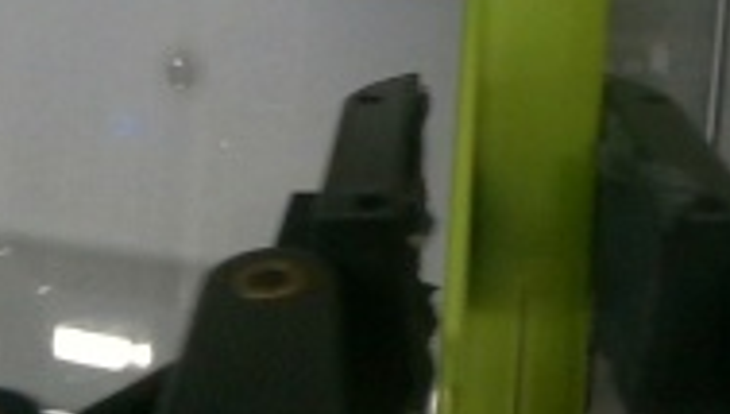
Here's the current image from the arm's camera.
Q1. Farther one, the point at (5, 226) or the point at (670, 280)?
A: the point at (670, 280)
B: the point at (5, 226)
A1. B: the point at (5, 226)

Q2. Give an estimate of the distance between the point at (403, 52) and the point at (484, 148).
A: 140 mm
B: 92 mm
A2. B: 92 mm

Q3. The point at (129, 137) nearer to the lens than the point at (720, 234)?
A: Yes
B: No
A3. B: No

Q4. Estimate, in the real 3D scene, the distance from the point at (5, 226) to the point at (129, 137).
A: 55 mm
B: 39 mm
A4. B: 39 mm

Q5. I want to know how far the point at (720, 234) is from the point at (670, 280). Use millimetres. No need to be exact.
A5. 6 mm

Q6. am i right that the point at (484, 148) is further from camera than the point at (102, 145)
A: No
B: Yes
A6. A: No

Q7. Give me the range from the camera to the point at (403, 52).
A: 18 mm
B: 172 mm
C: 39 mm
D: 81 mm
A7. B: 172 mm

